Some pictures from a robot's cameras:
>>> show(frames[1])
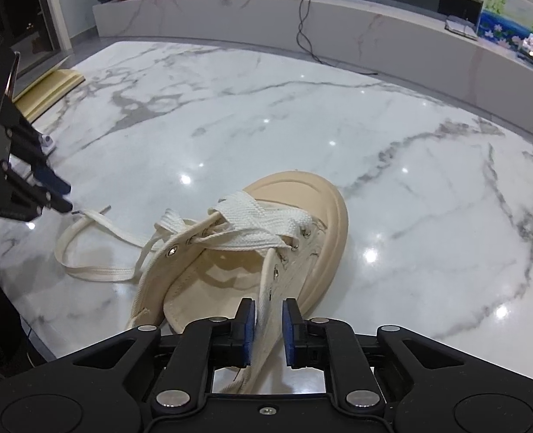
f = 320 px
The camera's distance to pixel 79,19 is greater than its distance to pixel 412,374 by 1.933 m.
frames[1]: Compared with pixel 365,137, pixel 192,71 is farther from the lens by 0.142 m.
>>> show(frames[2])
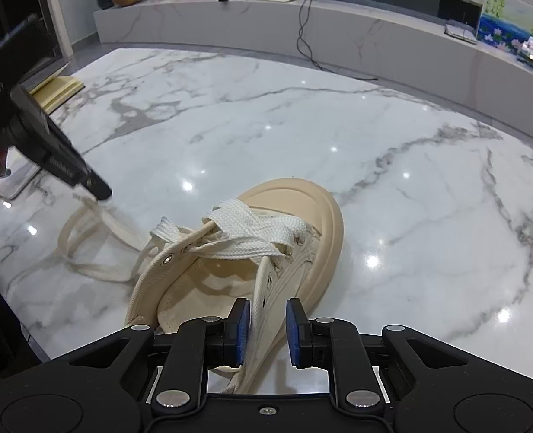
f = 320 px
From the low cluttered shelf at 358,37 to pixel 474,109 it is 0.639 m.
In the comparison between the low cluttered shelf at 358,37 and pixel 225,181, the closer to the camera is pixel 225,181.
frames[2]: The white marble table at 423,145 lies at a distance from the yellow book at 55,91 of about 0.675 m.
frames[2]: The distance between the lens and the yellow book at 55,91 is 0.528 m.
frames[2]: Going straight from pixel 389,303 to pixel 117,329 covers 0.226 m.
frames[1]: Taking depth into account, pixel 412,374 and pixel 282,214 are 0.135 m apart.
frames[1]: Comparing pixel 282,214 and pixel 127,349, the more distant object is pixel 282,214.
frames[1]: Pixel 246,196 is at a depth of 0.211 m.
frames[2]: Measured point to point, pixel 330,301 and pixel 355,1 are 1.702 m apart.
